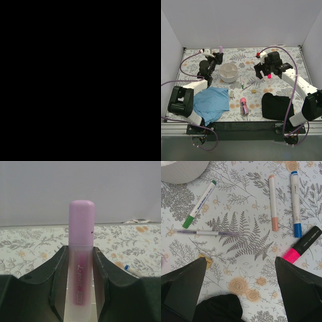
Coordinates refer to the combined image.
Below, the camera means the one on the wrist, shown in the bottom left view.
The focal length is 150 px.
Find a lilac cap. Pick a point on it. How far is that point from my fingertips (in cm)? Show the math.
Where the fingertips would meet: pixel (80, 250), depth ≈ 14.9 cm
Lilac cap: pixel (81, 227), depth ≈ 13.7 cm
Ahead = object depth − fingertip depth = 13.7 − 14.9 = -1.2 cm
Right of the fingertips ≈ 0.1 cm
Down from the fingertips ≈ -2.3 cm
Total distance = √(ahead² + right² + down²) = √((-1.2)² + 0.1² + (-2.3)²) = 2.6 cm
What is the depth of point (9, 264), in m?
0.364
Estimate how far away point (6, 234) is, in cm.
42.7
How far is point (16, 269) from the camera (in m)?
0.360
